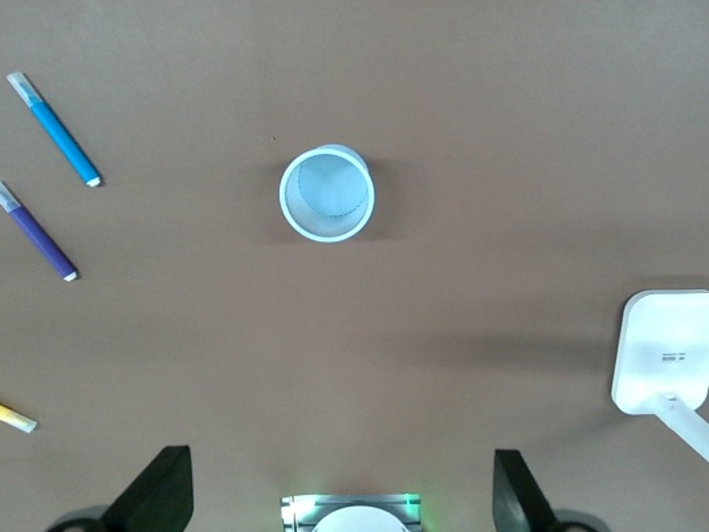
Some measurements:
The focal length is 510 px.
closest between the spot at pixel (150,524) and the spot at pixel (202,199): the spot at pixel (150,524)
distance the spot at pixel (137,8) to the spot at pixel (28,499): 26.4 inches
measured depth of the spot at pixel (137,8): 21.3 inches
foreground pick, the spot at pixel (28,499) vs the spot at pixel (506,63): the spot at pixel (506,63)
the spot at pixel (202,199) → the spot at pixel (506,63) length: 14.5 inches
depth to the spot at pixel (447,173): 22.7 inches
